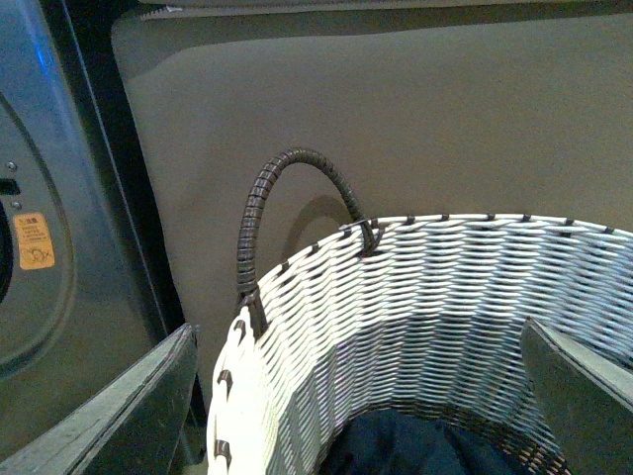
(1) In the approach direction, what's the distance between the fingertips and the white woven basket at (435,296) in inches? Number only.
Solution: 9.6
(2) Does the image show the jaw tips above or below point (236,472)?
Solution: above
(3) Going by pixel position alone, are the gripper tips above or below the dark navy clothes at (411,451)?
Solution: above
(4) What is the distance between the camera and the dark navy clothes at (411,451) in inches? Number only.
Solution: 17.2
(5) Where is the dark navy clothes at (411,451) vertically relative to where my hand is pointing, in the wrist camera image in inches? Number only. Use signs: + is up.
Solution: -13.8
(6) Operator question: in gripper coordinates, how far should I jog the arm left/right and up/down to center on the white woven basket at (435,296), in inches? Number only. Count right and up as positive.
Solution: [+4.4, -7.0]
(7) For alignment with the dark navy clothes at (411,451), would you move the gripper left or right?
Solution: right
